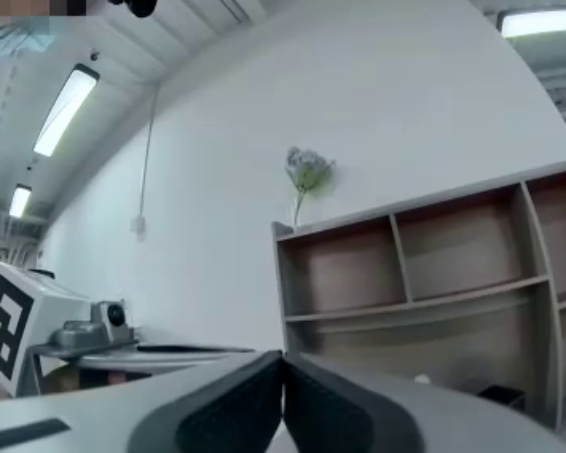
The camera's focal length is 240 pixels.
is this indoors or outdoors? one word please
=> indoors
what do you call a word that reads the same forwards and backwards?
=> a palindrome
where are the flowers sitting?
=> the flowers are on top of the grey shelf unit, at its left end.
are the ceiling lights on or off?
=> the ceiling lights are on.
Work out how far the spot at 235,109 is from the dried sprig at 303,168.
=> 60.7 cm
